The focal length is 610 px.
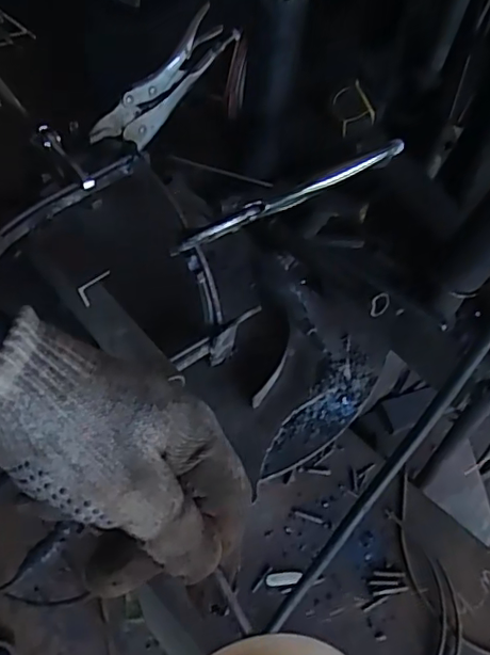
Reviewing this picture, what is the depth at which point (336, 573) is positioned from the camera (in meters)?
0.740

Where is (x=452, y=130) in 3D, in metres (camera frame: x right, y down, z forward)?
(0.243, -0.231, 0.702)

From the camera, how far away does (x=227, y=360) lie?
0.519 m

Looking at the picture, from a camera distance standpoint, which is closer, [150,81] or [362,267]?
[150,81]

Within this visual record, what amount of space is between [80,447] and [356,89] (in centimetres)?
54.9

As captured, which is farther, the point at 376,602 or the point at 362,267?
the point at 376,602

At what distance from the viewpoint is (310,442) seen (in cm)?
50.7

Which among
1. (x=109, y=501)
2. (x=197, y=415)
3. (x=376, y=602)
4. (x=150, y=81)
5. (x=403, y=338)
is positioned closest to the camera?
(x=109, y=501)

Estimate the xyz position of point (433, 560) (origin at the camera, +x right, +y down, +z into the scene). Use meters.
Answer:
(0.225, 0.277, 0.751)

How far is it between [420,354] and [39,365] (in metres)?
0.437

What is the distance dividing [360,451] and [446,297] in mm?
312

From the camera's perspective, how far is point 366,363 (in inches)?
22.14

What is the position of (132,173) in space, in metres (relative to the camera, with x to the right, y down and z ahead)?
(-0.091, -0.125, 0.489)

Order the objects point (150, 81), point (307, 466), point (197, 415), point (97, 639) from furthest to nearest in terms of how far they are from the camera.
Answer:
point (97, 639) > point (307, 466) > point (150, 81) > point (197, 415)

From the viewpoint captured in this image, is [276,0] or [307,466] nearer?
[276,0]

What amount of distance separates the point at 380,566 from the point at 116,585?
1.832ft

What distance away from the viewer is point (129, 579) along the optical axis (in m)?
0.265

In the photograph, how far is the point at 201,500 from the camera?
0.277 m

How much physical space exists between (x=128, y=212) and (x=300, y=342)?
0.732ft

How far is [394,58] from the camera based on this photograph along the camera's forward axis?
2.450ft

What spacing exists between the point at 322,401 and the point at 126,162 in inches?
9.91

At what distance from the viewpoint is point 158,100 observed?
523 mm

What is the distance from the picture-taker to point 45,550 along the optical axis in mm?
896
